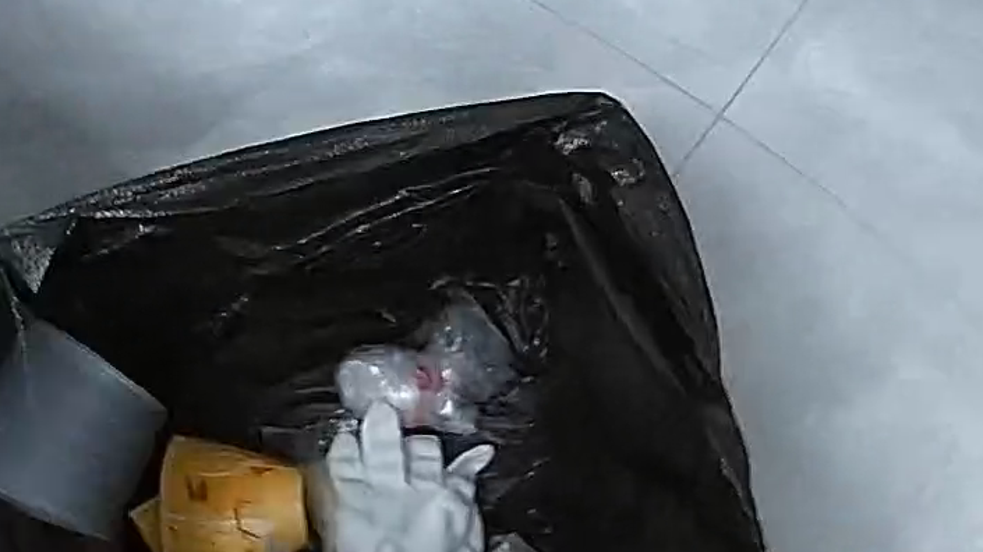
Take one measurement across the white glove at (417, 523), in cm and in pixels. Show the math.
True span ≈ 9.5 cm
Opposite edges: (313, 512), (481, 530)
Span in pixels = √((481 - 313)² + (530 - 512)²) = 169 px
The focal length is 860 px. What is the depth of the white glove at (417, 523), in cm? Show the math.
Distance = focal length × true span / span in pixels = 860 × 9.5 / 169 = 48.3 cm
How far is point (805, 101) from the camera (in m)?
0.62
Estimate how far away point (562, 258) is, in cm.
41.5
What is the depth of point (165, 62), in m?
0.68
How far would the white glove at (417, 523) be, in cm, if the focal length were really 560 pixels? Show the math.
Distance = focal length × true span / span in pixels = 560 × 9.5 / 169 = 31.5 cm
